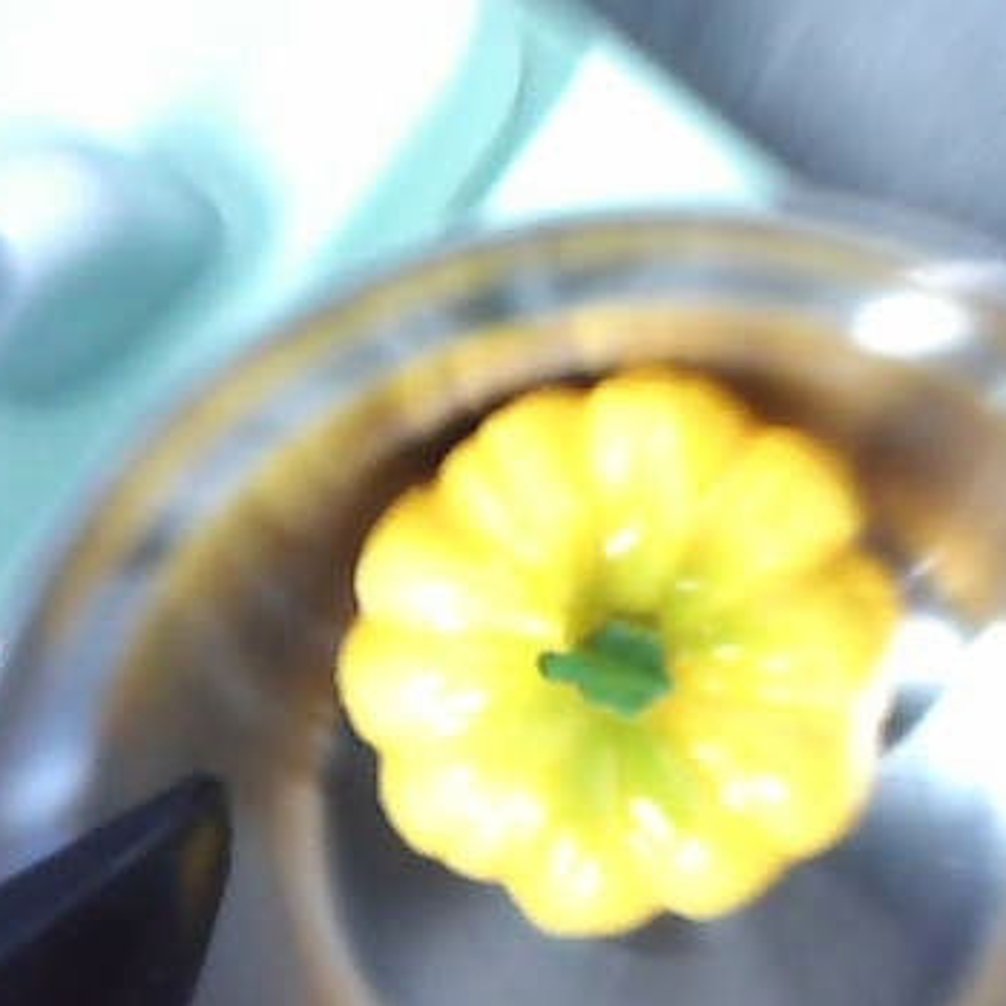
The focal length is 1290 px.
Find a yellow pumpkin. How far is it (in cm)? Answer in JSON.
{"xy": [616, 651], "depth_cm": 16.7}
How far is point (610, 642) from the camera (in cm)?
16.7
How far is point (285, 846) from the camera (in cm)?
20.5
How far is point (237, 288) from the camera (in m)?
0.19
